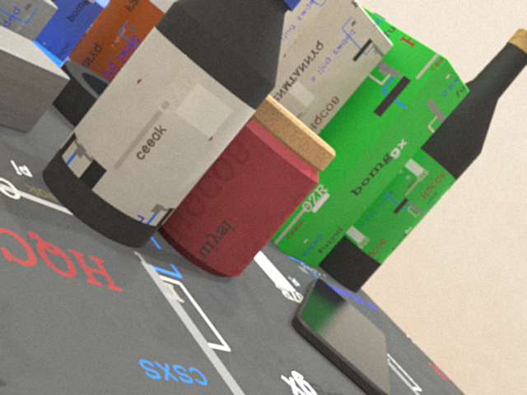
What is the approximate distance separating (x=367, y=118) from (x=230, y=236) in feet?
0.810

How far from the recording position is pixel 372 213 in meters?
0.634

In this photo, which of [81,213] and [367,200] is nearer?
[81,213]

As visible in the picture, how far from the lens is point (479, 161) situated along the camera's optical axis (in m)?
3.816

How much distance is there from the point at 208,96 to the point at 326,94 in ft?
0.873

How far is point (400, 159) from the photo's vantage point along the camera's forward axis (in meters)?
0.591

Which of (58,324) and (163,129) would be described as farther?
(163,129)

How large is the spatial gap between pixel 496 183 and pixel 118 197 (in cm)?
379.6

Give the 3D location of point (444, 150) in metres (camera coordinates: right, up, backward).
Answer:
(0.171, 0.045, -0.621)

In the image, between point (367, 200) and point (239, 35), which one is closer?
point (239, 35)

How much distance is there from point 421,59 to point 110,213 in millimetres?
345

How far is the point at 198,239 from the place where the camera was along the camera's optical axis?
1.185 ft

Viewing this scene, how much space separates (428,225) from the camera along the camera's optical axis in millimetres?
3880

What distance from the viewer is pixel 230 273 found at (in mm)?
378

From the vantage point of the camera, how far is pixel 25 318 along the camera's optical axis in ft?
0.674

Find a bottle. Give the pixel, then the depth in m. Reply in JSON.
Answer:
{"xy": [426, 173], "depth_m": 0.625}

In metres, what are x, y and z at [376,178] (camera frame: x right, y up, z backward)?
(0.101, 0.017, -0.588)

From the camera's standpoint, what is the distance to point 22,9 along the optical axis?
0.366 metres

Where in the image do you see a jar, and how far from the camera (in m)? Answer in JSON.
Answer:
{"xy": [248, 192], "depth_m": 0.357}
